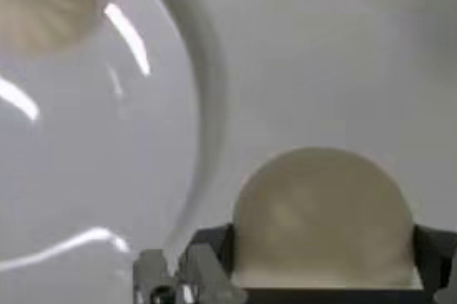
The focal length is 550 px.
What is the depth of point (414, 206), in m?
0.49
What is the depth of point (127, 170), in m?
0.42
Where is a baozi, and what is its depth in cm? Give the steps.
Location: (323, 216)
Edges: (233, 218), (412, 218)
Span in pixels = 412 − 233 = 179 px
Actual span ≈ 7.7 cm
Depth = focal length × actual span ÷ span in pixels = 550 × 7.7 ÷ 179 = 23.7 cm
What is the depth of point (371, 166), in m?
0.24
